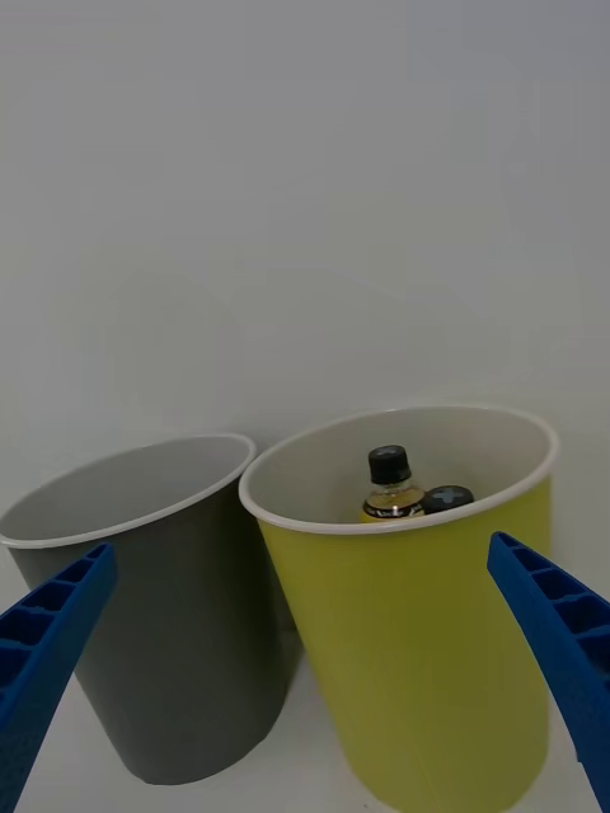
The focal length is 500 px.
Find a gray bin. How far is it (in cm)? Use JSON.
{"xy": [165, 661], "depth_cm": 35.2}
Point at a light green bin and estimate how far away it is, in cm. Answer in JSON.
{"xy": [421, 661], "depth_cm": 27.4}
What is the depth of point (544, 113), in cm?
32.7
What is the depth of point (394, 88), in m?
0.359
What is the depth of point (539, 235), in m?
0.348
